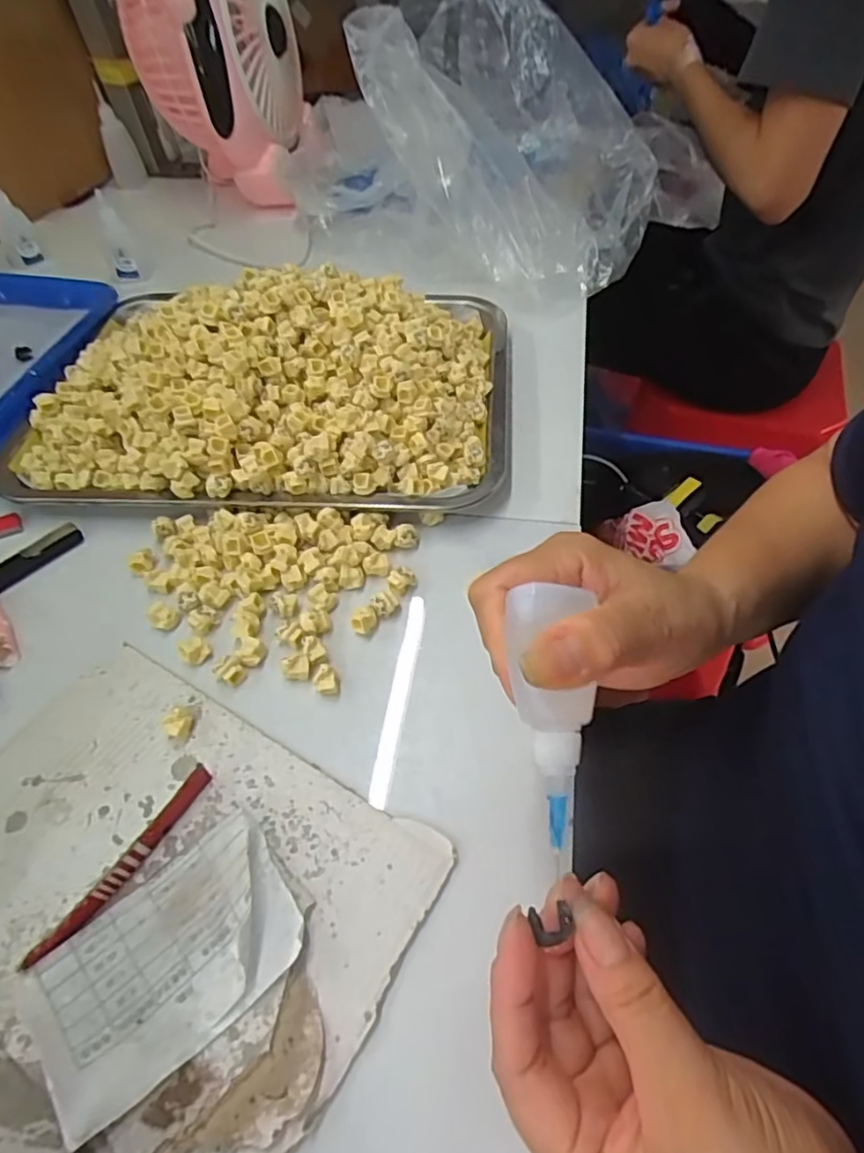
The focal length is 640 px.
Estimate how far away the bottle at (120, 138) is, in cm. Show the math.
Edges: (97, 85), (132, 188)
True size ≈ 13.0 cm
Size in the image = √((132 - 97)² + (188 - 85)²) = 109 px
Distance from the camera = focal length × true size / size in the image = 640 × 13.0 / 109 = 76.3 cm
